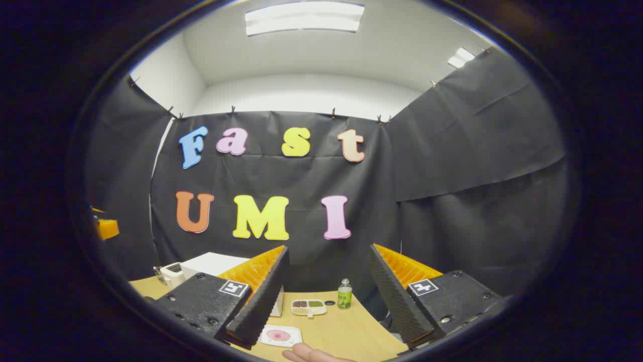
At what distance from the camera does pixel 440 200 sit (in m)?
0.624

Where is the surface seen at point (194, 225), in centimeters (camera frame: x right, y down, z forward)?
(-83.2, 30.4, 74.9)

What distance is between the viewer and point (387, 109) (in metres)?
1.549

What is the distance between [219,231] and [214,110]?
1.449 meters

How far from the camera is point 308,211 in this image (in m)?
0.884

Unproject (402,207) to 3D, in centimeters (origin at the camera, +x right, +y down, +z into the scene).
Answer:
(48.2, 16.6, 88.4)

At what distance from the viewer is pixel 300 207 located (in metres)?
0.890

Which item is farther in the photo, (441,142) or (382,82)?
(382,82)

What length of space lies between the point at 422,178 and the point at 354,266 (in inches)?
27.32

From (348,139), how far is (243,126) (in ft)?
2.474

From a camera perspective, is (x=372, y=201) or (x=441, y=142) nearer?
(x=441, y=142)

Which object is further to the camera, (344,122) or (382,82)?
(382,82)

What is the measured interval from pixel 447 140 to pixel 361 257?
2.886 ft

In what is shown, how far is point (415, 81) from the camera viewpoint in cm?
158.1

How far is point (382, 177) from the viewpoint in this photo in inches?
38.41

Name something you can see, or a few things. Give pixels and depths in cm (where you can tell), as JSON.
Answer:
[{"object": "bottle", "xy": [344, 294], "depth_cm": 52.2}, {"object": "table", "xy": [351, 332]}]

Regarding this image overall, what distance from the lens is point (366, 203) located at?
3.057ft

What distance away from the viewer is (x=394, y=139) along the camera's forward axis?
3.357 ft
